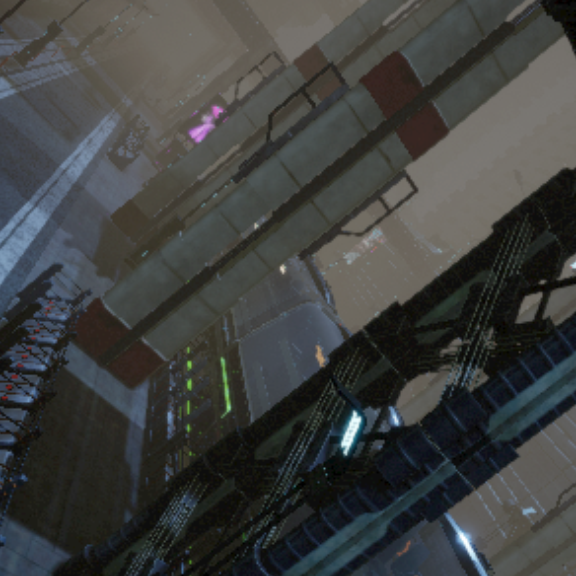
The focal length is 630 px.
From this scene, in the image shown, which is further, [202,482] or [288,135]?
[288,135]

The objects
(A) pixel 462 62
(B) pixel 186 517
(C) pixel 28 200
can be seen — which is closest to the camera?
(B) pixel 186 517

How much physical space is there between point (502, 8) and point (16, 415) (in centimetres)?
1304

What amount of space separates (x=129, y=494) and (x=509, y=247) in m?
9.12

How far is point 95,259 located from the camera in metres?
21.5

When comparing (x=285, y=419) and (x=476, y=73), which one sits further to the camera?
(x=476, y=73)

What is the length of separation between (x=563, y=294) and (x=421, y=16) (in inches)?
560

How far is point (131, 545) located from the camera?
9555 mm

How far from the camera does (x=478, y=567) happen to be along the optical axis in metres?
9.35

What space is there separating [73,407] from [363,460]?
785 centimetres

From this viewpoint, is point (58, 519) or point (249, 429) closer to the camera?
point (249, 429)

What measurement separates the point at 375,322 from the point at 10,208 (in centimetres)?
1346

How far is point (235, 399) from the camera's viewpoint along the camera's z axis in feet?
56.0

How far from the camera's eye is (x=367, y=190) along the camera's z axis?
15.6 metres

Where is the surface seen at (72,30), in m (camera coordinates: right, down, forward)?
(-15.87, -19.16, 53.99)

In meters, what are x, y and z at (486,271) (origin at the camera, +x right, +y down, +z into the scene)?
(2.86, -0.21, 8.77)

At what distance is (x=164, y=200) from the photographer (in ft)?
84.1

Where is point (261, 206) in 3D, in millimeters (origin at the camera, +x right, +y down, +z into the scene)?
(-503, -1826, 15456)

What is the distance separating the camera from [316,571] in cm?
694

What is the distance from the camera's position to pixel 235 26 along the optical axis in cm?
5642

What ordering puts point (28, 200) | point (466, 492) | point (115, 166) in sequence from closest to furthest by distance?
point (466, 492) → point (28, 200) → point (115, 166)

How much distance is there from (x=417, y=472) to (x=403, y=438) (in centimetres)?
41

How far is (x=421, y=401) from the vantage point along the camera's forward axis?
30.5 meters
